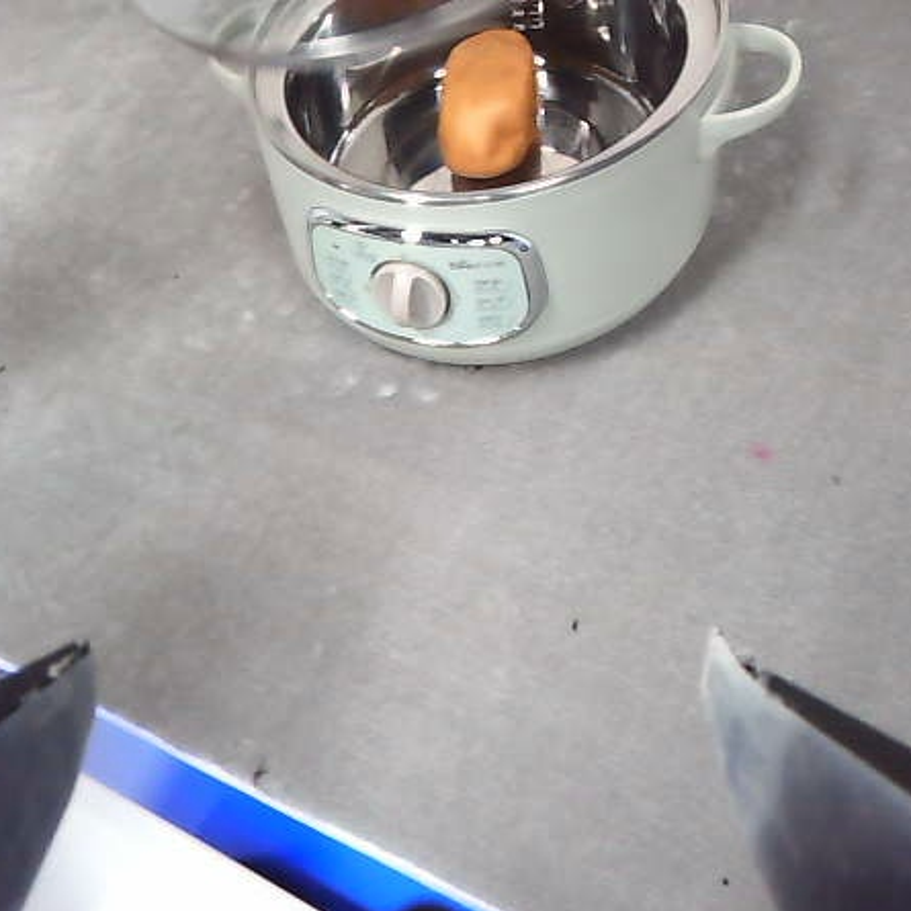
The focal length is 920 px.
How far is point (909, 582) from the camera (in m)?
0.42
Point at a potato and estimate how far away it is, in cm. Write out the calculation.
Position in the image: (492, 101)
Endpoints: (439, 106), (538, 102)
Size in the image = √((538 - 439)² + (106 - 102)²) = 99 px
Physical size ≈ 5.3 cm
Depth = focal length · physical size / size in the image = 920 · 5.3 / 99 = 49.3 cm
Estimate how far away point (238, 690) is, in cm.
44.9
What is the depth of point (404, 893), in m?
0.40
